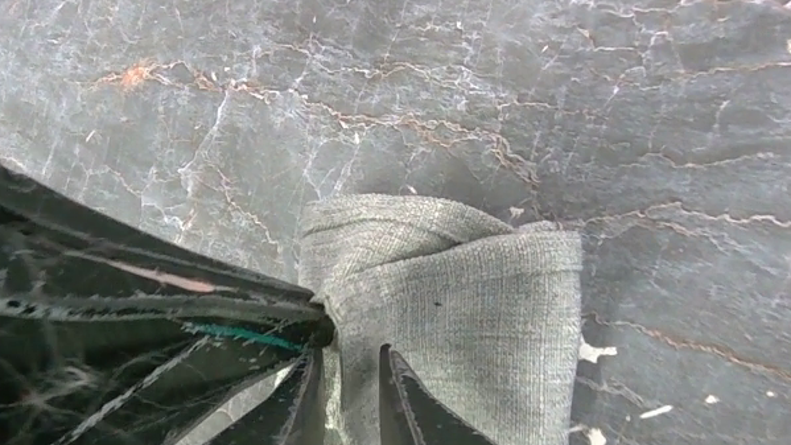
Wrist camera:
> side-to-side offset of the cloth located at column 448, row 283 from fingertips
No need to be exact.
26 mm to the right
> remaining TCP advance to the cloth located at column 448, row 283? No need to be exact.
roughly 17 mm
